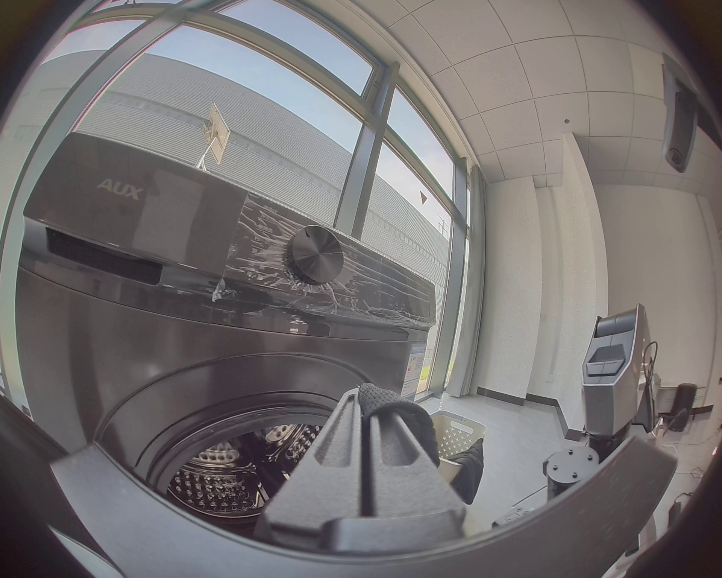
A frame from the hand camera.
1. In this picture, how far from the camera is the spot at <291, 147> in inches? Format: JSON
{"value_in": 33.8}
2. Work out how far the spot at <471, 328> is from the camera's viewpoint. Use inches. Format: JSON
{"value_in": 76.5}
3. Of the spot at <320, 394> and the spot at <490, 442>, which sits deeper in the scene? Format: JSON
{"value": "spot at <490, 442>"}
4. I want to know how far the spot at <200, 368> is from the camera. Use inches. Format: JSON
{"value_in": 5.2}
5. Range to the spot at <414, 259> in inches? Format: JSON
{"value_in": 62.1}
